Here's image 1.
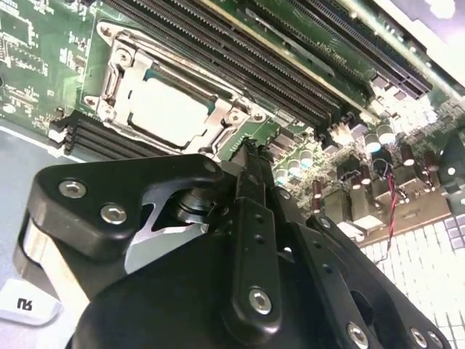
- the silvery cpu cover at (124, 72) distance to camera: 15.9 cm
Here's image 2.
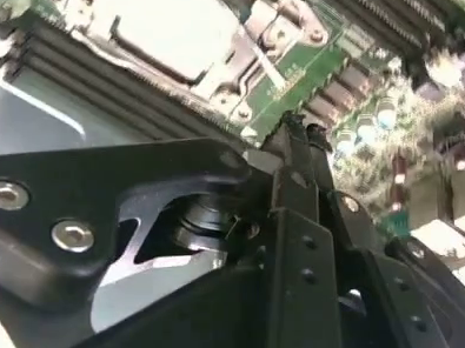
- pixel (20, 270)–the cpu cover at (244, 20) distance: 13.4 cm
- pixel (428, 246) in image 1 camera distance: 17.0 cm
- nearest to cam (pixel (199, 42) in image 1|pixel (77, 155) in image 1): Pixel (199, 42) in image 1
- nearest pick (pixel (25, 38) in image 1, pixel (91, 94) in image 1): Pixel (25, 38) in image 1
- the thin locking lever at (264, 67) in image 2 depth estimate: 19.3 cm
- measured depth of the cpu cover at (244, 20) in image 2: 17.5 cm
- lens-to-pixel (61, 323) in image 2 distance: 7.0 cm
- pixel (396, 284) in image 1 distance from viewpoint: 17.6 cm
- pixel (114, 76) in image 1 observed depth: 16.2 cm
